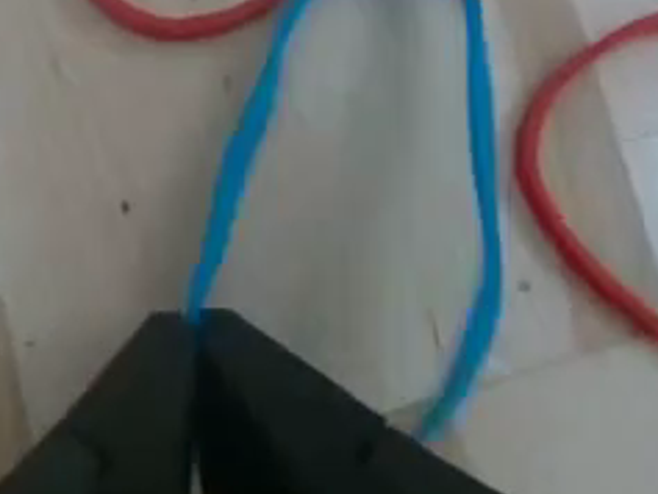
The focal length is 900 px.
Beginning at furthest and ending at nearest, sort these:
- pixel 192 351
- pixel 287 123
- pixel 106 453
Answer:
pixel 287 123, pixel 192 351, pixel 106 453

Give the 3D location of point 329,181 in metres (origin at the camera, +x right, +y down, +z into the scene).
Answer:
(-0.001, -0.008, 0.119)

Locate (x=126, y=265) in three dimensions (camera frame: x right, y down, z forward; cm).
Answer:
(-2.5, 0.2, 10.8)

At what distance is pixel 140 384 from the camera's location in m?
0.082

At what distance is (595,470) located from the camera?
0.420 feet

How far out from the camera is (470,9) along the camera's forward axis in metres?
0.128

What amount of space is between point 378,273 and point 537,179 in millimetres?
26

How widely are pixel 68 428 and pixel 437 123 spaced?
7.1cm

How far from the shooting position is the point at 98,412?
0.075 m

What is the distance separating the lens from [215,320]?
0.104 metres

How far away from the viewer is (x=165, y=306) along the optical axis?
0.359 ft

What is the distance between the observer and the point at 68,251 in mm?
105

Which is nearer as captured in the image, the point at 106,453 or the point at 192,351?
the point at 106,453

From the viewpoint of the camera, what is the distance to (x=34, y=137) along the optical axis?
105 mm

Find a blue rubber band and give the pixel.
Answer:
[420, 129]

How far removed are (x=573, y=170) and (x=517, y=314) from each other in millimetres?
22

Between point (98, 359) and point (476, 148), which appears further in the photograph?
point (476, 148)

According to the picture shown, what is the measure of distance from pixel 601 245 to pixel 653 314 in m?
0.011
